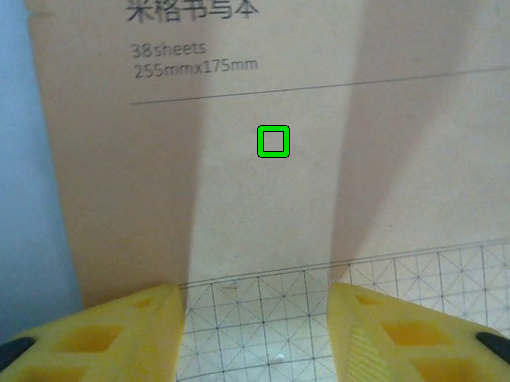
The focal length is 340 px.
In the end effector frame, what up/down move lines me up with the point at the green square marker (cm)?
up by 4.2 centimetres
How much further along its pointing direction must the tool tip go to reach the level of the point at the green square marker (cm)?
1.4 centimetres
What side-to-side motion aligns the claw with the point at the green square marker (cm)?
right by 0.5 centimetres
